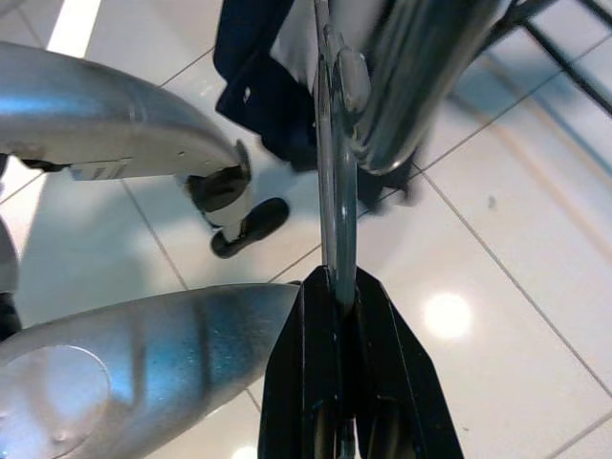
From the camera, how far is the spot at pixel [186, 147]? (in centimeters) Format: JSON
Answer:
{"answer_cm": 38.9}
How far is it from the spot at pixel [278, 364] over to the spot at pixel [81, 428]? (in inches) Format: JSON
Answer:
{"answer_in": 6.5}
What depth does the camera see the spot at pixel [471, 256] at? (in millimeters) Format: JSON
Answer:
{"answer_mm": 726}
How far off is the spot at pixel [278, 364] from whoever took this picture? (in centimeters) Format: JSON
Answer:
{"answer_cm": 7.2}
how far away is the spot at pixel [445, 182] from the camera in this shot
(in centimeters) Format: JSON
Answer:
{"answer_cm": 76.4}
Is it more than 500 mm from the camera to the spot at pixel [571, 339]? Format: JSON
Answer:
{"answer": true}
